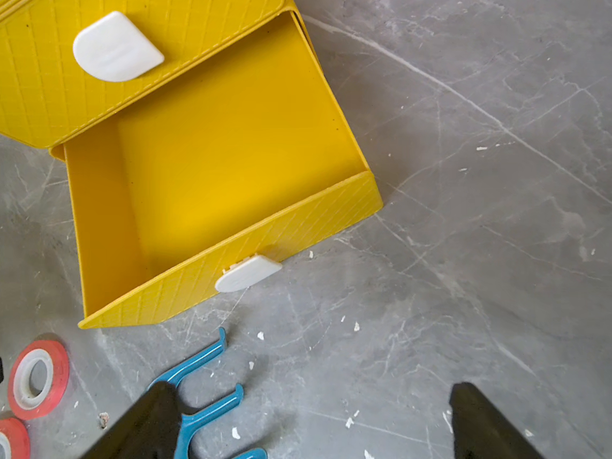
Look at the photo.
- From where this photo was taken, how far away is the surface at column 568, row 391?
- From where the picture was taken, the surface at column 568, row 391 is about 7.5 in away.
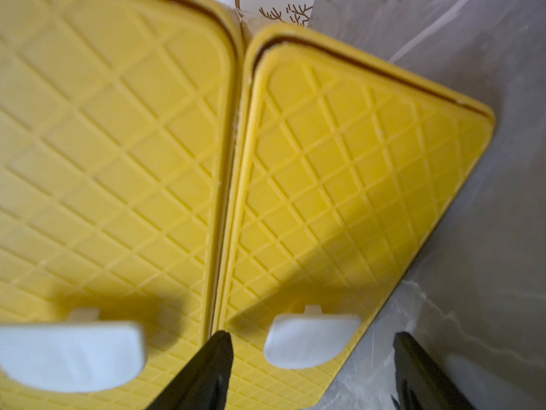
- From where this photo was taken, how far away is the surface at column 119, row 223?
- From where the picture was taken, the surface at column 119, row 223 is about 3.0 in away.
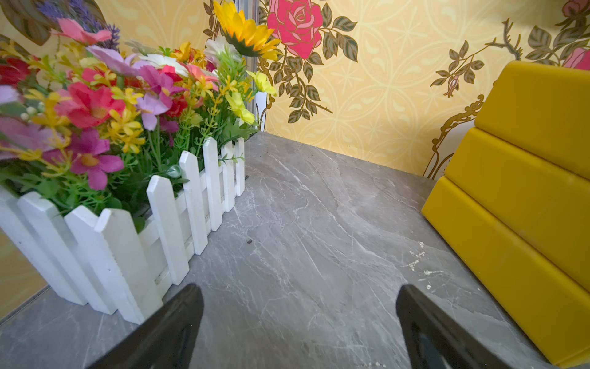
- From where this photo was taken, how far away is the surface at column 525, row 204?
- From where the picture was taken, the surface at column 525, row 204 is about 8.5 in away.
